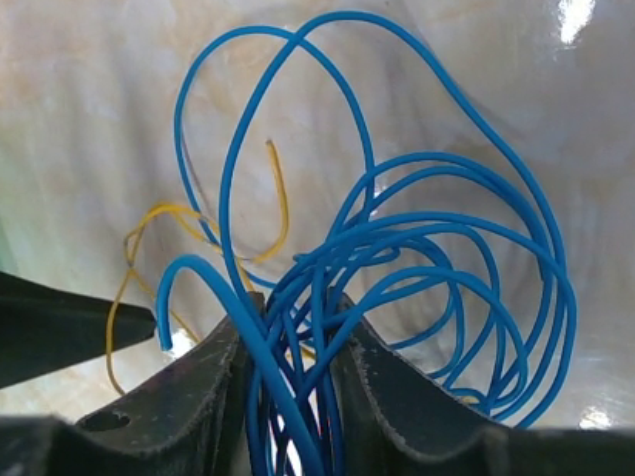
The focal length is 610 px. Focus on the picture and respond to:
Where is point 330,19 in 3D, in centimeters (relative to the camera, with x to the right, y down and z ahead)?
(0.3, -5.3, 14.3)

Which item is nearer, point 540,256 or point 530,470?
point 530,470

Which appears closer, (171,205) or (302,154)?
(302,154)

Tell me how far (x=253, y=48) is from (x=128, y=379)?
0.174 metres

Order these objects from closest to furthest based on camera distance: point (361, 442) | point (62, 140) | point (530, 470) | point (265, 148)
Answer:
point (530, 470) → point (361, 442) → point (265, 148) → point (62, 140)

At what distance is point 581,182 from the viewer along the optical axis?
127mm

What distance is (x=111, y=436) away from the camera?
0.066m

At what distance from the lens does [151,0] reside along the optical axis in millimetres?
174

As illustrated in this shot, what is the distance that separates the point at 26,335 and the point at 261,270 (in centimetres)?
8.4

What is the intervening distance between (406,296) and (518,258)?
1.13 inches

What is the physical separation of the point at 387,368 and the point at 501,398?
6.8 centimetres

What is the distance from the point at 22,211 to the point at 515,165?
0.726ft

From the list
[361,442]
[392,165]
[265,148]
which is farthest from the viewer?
[265,148]

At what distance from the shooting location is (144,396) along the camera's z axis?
85 millimetres

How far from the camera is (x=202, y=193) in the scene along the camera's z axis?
194mm

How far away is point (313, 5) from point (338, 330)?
0.258 ft

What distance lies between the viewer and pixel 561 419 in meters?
0.153

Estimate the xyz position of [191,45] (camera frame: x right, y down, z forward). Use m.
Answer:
(-0.036, -0.056, 0.172)

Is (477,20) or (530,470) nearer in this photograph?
(530,470)

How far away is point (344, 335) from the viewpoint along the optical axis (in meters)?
0.115

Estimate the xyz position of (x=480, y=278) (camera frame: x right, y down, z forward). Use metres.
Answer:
(0.040, 0.010, 0.150)

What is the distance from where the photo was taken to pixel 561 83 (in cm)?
12.1

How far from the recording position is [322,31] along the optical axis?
0.481 ft
